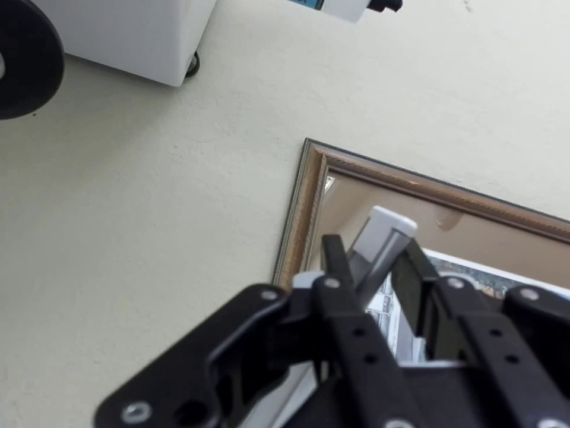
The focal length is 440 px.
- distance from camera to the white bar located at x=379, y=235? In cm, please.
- 16.1 cm
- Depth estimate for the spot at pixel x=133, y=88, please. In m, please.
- 0.548 m
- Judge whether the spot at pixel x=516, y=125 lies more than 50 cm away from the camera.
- yes
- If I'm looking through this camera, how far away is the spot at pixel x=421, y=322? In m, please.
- 0.136 m
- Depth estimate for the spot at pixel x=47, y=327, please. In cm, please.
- 43.0 cm
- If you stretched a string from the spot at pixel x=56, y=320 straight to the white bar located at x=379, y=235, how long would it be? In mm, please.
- 391 mm
